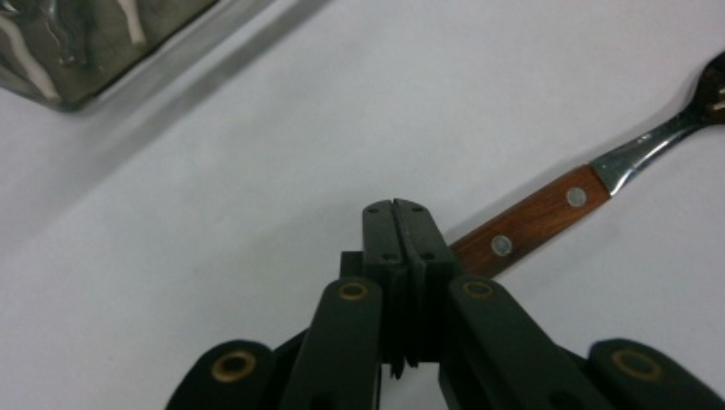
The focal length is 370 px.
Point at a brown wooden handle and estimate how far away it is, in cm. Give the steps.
Pixel: (505, 240)
Opposite edges: (519, 204), (543, 241)
Apparent size = √((543 - 519)² + (241 - 204)²) = 44 px
True size ≈ 1.4 cm
Distance = focal length × true size / apparent size = 370 × 1.4 / 44 = 11.8 cm
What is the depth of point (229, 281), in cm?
11.8
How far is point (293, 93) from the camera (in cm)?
12.6
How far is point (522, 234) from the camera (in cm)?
11.4
